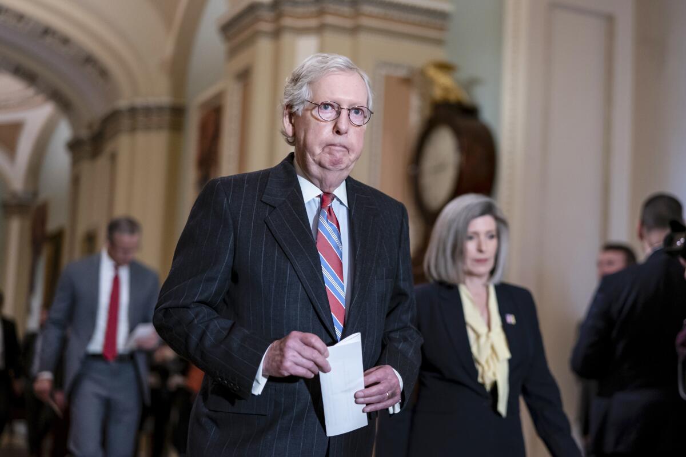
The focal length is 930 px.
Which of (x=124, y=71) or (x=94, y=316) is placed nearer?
(x=94, y=316)

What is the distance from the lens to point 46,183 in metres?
21.5

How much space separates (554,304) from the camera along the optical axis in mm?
6539

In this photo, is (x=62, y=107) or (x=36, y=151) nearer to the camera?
(x=62, y=107)

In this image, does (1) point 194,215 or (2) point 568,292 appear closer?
(1) point 194,215

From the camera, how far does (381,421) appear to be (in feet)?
11.8

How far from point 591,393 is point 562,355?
1.06 feet

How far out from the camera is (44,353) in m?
5.80

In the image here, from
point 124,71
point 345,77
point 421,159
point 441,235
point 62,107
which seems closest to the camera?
point 345,77

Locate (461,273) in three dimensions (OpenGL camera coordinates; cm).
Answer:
(48, -18, -377)

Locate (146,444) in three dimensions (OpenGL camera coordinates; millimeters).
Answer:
(-2520, -2768, -11914)

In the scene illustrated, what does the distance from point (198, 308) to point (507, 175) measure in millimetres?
4789

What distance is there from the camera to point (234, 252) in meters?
2.33

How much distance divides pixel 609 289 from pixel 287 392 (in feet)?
8.12

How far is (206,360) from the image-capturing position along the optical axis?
2.22 meters

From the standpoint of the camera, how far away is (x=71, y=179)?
54.6 ft

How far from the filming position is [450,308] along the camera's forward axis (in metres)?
3.70

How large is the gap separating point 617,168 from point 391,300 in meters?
4.51

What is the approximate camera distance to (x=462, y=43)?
785 centimetres

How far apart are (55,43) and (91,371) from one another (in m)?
9.20

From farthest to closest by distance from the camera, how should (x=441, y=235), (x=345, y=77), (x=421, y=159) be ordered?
(x=421, y=159) → (x=441, y=235) → (x=345, y=77)

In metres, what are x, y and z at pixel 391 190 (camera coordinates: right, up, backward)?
(0.41, 0.32, -7.84)

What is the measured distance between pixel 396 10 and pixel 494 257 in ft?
15.2
